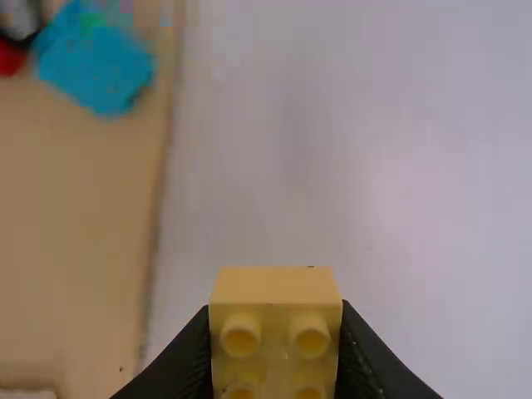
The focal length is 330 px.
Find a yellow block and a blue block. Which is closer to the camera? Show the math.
Yellow block: pixel (274, 288), depth ~ 8.5 cm
Blue block: pixel (95, 66), depth ~ 11.9 cm
Comparison: 8.5 < 11.9
Closer: yellow block
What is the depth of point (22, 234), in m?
0.16
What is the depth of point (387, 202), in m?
0.14
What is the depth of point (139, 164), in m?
0.15
